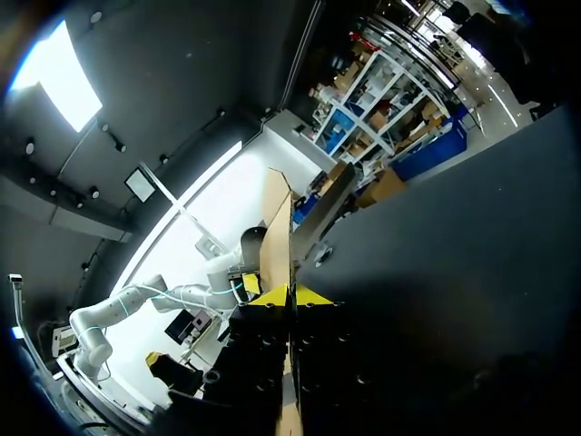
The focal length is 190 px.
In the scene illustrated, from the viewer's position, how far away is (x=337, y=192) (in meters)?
2.22

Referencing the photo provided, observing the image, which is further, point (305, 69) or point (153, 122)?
point (305, 69)

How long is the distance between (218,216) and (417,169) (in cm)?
320.6

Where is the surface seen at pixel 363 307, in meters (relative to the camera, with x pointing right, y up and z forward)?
(0.126, -0.158, 0.296)

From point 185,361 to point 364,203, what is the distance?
138.36 inches

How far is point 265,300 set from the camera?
9.6cm

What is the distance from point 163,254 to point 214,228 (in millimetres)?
1096

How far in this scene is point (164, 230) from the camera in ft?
9.52

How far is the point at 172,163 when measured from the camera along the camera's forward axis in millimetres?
3094

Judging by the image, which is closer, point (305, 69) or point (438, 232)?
point (438, 232)

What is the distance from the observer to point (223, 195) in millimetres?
3353

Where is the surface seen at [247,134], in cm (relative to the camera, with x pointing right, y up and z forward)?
(-92.1, 171.0, 360.4)

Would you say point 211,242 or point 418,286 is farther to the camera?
point 211,242

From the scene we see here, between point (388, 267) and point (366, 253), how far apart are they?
4.72 inches

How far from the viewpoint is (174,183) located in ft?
10.11

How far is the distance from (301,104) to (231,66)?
5.800 feet

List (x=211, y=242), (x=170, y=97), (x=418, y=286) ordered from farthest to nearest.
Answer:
(x=170, y=97) → (x=211, y=242) → (x=418, y=286)

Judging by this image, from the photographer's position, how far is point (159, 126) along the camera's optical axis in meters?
2.28

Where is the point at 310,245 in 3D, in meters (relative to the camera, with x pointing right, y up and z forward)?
(0.202, -0.297, 2.053)

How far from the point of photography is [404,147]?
2.18 metres

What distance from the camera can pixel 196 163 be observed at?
10.639 feet

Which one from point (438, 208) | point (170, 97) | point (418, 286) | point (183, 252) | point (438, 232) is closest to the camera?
point (418, 286)

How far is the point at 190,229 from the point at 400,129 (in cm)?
392.5
